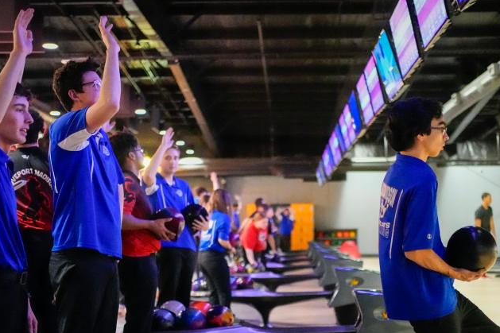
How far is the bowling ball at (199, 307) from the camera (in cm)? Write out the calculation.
Edges: (191, 301), (210, 310)
Real span ≈ 16.0 cm
Span in the image = √((210 − 191)² + (310 − 301)²) = 21 px
Focal length ≈ 590 px
Distance from the camera = focal length × real span ÷ span in the image = 590 × 16.0 ÷ 21 = 449.5 cm
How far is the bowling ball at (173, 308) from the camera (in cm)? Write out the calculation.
Edges: (163, 302), (182, 312)
Real span ≈ 15.4 cm
Span in the image = √((182 − 163)² + (312 − 302)²) = 21 px
Distance from the camera = focal length × real span ÷ span in the image = 590 × 15.4 ÷ 21 = 432.7 cm
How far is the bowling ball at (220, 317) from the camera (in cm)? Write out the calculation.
Edges: (206, 316), (234, 316)
Real span ≈ 21.0 cm
Span in the image = 234 − 206 = 28 px
Distance from the camera = focal length × real span ÷ span in the image = 590 × 21.0 ÷ 28 = 442.5 cm
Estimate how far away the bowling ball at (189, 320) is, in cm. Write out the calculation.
Edges: (176, 322), (206, 322)
Real span ≈ 20.9 cm
Span in the image = 206 − 176 = 30 px
Distance from the camera = focal length × real span ÷ span in the image = 590 × 20.9 ÷ 30 = 411.0 cm
